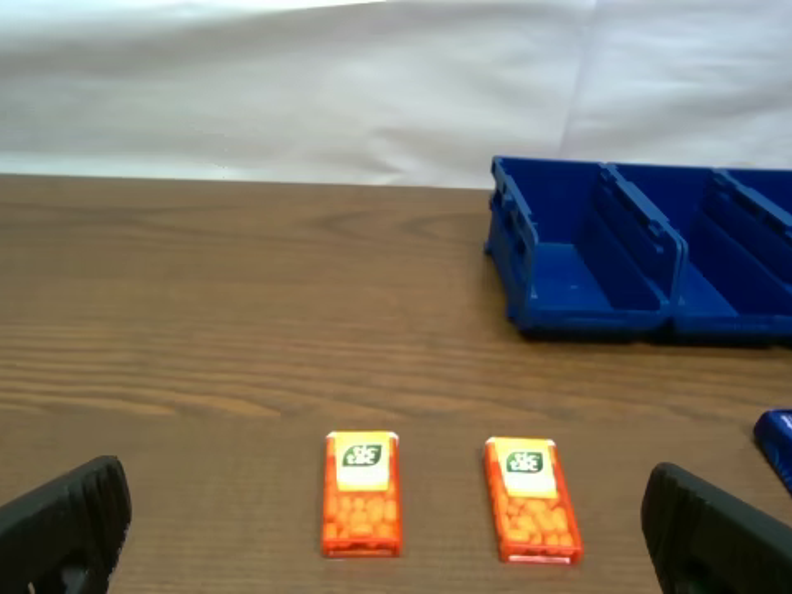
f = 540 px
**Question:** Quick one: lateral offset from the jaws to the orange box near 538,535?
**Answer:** 0.070 metres to the right

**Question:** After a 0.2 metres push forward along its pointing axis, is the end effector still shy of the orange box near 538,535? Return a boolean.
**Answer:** false

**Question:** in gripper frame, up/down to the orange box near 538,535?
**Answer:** 0.136 metres down

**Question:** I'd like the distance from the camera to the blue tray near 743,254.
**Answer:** 0.415 metres

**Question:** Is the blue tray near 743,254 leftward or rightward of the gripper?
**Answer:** right

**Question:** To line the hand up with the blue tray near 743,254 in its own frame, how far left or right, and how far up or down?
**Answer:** 0.267 metres to the right, 0.081 metres down

